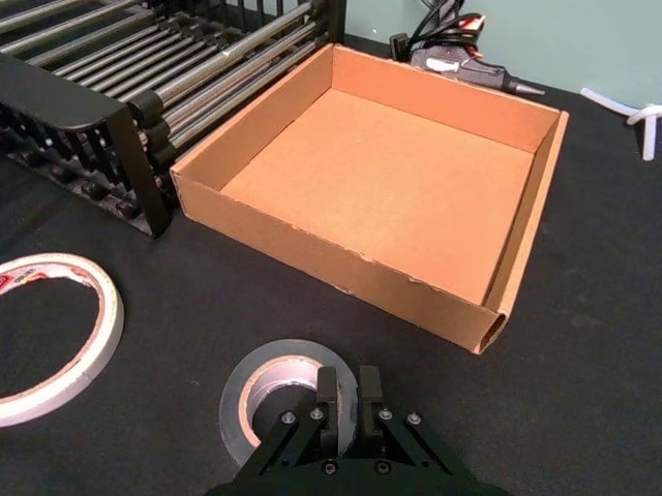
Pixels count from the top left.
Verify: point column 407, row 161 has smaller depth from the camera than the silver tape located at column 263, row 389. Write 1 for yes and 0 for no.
0

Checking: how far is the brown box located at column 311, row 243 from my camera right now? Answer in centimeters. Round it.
about 22cm

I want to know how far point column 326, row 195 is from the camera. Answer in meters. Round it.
about 0.29m

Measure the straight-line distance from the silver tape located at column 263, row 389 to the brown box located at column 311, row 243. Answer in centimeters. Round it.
about 8cm

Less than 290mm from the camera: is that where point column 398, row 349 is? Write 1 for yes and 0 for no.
1

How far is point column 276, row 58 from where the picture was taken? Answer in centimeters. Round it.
about 31cm

